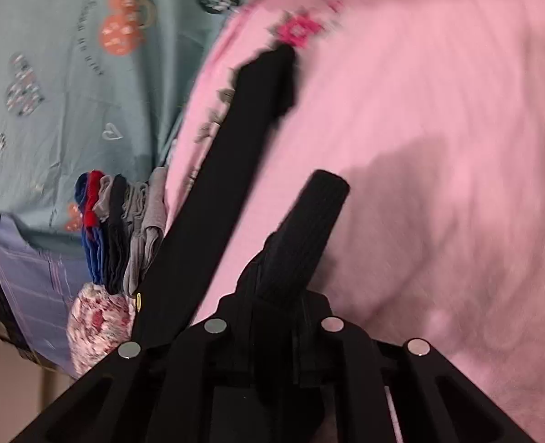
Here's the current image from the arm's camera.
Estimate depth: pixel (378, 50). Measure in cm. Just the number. 17.9
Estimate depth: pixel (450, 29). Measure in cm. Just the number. 12.2
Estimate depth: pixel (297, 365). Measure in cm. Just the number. 7.3
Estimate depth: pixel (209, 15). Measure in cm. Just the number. 47.8
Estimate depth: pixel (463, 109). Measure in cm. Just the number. 11.3
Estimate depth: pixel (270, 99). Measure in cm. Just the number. 28.1
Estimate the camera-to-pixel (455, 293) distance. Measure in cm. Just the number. 10.1
